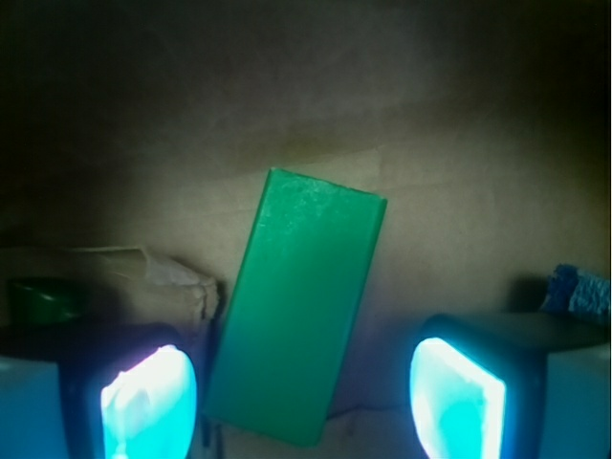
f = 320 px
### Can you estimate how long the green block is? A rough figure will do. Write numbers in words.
Six centimetres

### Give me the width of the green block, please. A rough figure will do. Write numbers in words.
Three centimetres

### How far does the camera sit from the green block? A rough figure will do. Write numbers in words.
Seven centimetres

